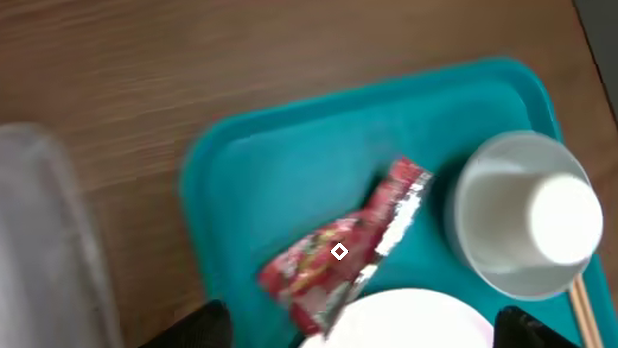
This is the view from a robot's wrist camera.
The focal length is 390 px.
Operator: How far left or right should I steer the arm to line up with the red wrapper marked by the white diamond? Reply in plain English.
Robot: 1.8 cm to the left, approximately.
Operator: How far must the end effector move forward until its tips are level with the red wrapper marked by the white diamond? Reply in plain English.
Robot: 15.6 cm along the approach axis.
